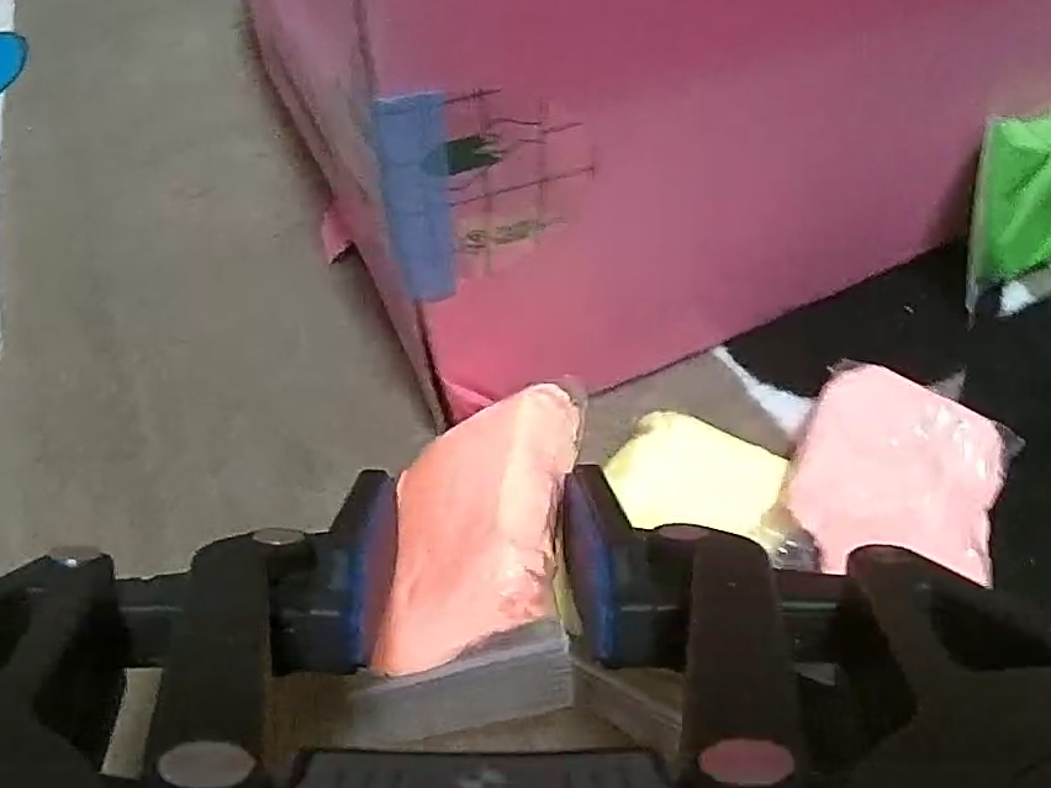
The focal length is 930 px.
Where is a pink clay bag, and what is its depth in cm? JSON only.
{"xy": [898, 493], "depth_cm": 15.5}
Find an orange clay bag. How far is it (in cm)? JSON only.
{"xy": [478, 537], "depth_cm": 14.2}
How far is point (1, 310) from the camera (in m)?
0.238
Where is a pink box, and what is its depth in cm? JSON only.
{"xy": [795, 139], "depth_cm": 17.2}
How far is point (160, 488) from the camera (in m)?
0.190
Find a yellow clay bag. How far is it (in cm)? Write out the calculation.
Location: (701, 480)
Edges: (606, 460), (784, 494)
Apparent size = sqrt((784 - 606)**2 + (494 - 460)**2) = 181 px
Physical size ~ 3.5 cm
Depth = focal length * physical size / apparent size = 930 * 3.5 / 181 = 18.0 cm
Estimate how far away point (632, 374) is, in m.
0.200
